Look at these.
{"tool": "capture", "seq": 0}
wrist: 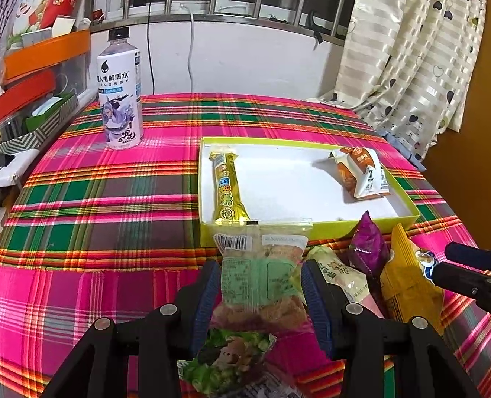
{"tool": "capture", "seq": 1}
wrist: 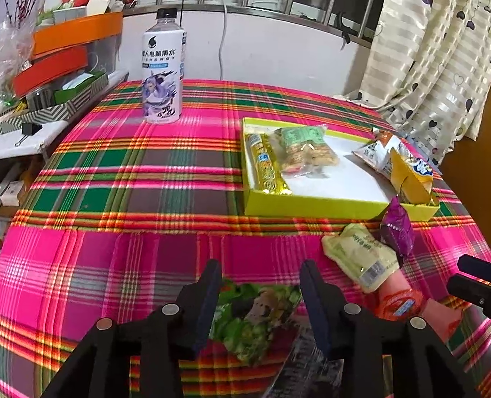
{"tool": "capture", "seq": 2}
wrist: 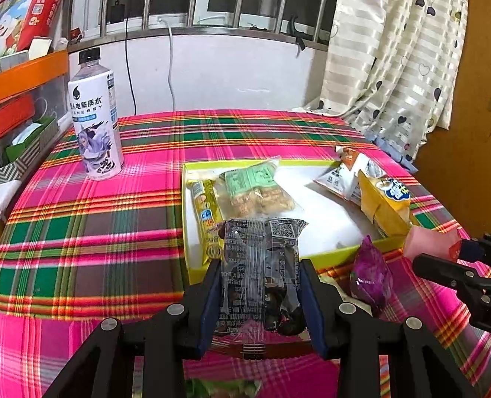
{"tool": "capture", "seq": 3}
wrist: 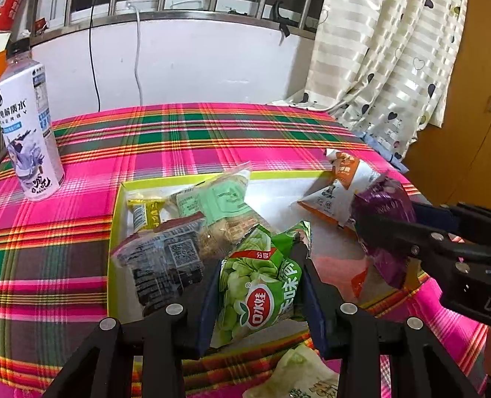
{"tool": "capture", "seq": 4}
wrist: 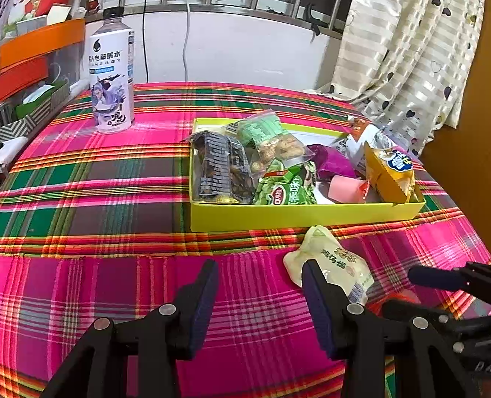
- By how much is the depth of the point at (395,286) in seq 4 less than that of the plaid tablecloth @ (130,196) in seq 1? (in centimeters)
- 4.9 cm.
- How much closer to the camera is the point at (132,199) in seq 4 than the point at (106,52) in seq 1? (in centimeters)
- 29.5 cm.
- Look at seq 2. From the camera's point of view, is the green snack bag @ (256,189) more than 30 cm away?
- Nope.
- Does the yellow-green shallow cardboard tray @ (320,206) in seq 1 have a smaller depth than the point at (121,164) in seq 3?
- Yep.
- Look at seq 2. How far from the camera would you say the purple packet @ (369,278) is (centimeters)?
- 16.6 cm.
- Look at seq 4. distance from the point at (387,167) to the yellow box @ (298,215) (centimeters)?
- 13.4 cm.
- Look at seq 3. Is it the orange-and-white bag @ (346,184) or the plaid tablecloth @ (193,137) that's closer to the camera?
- The orange-and-white bag.
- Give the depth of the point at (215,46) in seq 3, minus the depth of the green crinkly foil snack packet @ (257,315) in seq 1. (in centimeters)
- 40.7 cm.
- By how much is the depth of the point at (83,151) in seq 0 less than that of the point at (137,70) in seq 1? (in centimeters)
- 33.8 cm.
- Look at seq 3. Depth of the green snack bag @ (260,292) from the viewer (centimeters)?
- 9.2 cm.
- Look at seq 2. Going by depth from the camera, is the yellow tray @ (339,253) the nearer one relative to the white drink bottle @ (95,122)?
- Yep.
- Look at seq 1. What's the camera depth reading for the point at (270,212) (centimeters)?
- 22.1 cm.
